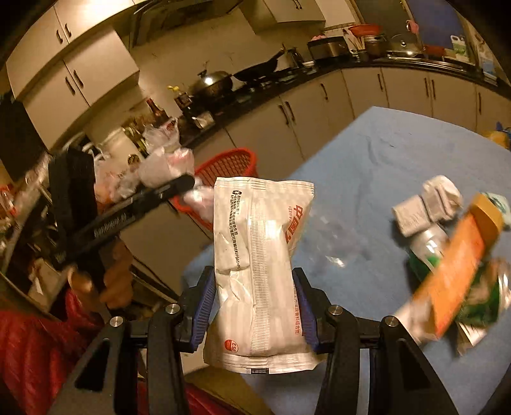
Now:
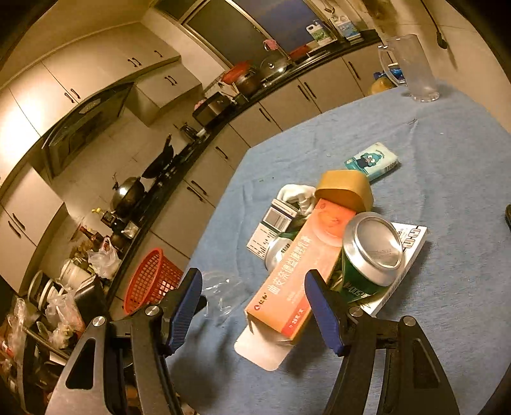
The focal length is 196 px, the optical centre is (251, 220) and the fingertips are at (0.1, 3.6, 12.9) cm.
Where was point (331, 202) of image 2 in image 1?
[476, 223]
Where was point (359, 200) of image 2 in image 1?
[493, 238]
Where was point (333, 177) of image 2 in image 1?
[486, 204]
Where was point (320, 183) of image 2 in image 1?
[476, 200]
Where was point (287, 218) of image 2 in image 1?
[441, 209]
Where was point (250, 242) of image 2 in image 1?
[400, 208]
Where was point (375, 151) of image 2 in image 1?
[502, 203]
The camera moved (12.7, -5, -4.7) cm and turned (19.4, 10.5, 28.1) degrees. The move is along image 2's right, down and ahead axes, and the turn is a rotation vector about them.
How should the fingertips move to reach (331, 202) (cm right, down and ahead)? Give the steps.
Same point in image 1: (476, 223)
Lens distortion: too large to triangulate
Depth ≈ 21.2 cm
Right of the camera ≈ 9.2 cm
Down from the camera ≈ -2.1 cm
From the fingertips = (right, down, depth) − fingertips = (9.2, -2.1, 21.2) − (0.1, 3.6, 12.9) = (9.1, -5.7, 8.3) cm
Is that point where the fingertips would close? no
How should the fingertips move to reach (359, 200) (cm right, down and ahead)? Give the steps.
Same point in image 1: (493, 238)
Lens distortion: too large to triangulate
Depth ≈ 18.4 cm
Right of the camera ≈ 11.4 cm
Down from the camera ≈ -2.1 cm
From the fingertips = (right, down, depth) − fingertips = (11.4, -2.1, 18.4) − (0.1, 3.6, 12.9) = (11.3, -5.7, 5.5) cm
Is that point where the fingertips would close? no
